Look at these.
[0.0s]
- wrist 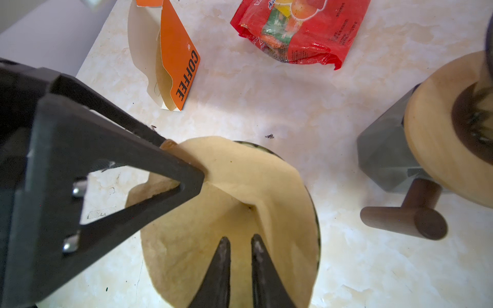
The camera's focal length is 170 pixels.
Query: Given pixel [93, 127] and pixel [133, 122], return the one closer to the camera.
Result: pixel [93, 127]
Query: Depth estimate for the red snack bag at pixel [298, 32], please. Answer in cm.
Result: 24.2
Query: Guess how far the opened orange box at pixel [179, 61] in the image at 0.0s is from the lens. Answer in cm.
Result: 27.9
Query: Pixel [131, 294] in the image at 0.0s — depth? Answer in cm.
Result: 26.3
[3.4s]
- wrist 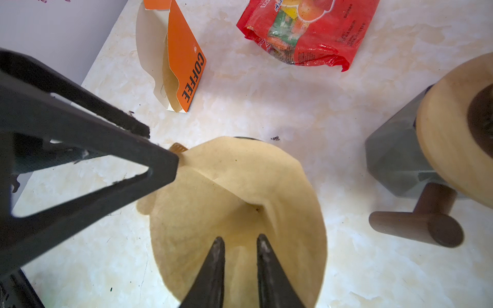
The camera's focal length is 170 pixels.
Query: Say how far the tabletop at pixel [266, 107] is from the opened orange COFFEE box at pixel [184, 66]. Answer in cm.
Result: 14.7
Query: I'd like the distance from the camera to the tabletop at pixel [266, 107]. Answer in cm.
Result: 27.3
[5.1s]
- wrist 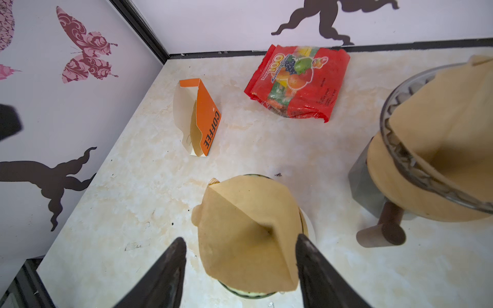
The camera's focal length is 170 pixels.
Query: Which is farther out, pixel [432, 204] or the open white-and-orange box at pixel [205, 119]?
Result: open white-and-orange box at pixel [205, 119]
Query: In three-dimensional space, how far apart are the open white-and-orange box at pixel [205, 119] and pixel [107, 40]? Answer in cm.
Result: 46.7
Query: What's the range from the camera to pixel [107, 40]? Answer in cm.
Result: 54.6
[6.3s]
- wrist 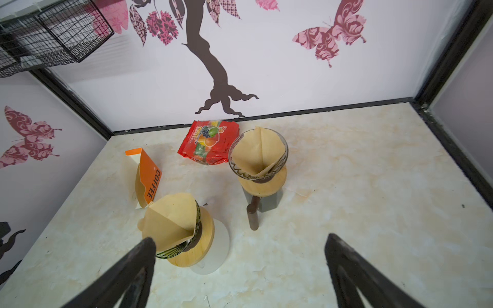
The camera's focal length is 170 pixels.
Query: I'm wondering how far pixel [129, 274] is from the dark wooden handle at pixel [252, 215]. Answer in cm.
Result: 27.4
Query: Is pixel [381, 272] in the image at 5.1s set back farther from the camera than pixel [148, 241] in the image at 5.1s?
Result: no
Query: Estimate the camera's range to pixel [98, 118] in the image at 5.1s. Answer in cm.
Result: 56.5
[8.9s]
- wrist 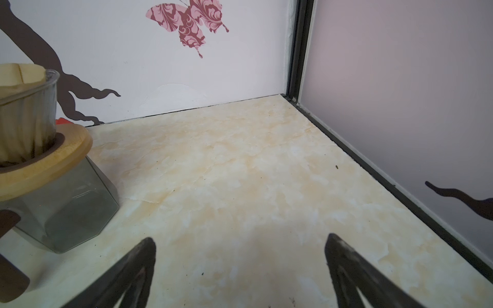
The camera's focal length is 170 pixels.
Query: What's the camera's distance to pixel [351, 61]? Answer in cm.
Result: 33.5
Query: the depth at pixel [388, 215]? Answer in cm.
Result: 21.2
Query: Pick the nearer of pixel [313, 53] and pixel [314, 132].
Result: pixel [314, 132]
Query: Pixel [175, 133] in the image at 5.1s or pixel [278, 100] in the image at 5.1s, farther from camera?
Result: pixel [175, 133] in the image at 5.1s
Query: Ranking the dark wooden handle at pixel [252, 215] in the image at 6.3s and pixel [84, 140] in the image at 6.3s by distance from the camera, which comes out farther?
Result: pixel [84, 140] in the image at 6.3s
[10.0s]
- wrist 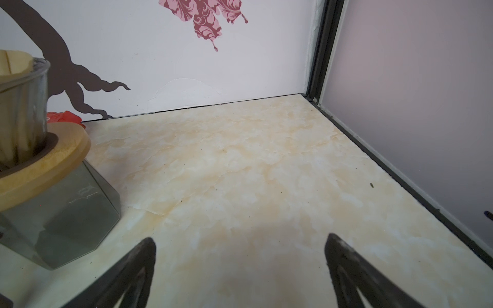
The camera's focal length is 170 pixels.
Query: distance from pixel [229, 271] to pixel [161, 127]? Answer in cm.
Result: 29.4
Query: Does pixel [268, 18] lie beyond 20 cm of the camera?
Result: yes
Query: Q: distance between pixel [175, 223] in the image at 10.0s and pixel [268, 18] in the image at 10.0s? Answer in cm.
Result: 44.5
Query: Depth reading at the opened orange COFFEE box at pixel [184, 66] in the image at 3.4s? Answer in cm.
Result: 28.0
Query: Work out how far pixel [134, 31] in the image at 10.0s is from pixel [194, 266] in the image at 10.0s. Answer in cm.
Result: 43.9
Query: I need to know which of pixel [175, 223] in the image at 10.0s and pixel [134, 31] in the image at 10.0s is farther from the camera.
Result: pixel [134, 31] in the image at 10.0s
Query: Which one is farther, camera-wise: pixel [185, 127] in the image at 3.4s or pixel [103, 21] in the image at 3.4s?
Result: pixel [103, 21] in the image at 3.4s
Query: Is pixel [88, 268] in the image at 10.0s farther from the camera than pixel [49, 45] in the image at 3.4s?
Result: no
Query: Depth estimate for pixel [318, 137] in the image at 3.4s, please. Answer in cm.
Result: 23.7
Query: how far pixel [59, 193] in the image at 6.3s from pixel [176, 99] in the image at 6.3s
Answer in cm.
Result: 53.6
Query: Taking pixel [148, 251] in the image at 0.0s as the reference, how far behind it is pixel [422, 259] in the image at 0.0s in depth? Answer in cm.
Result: 8.0
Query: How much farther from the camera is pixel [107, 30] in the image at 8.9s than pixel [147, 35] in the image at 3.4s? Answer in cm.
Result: 13.1
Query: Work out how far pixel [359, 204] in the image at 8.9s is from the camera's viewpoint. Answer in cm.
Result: 22.7
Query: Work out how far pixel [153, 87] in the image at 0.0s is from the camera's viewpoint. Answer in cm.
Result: 28.8
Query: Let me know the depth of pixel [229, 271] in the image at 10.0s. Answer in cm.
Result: 16.9
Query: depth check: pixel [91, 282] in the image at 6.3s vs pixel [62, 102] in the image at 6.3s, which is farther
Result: pixel [62, 102] in the image at 6.3s
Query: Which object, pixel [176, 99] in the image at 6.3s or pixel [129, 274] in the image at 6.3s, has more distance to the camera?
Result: pixel [176, 99] in the image at 6.3s
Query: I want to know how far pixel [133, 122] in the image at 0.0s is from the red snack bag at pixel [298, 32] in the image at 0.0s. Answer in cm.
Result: 23.7
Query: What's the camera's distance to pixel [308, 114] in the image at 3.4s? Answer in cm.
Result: 24.9
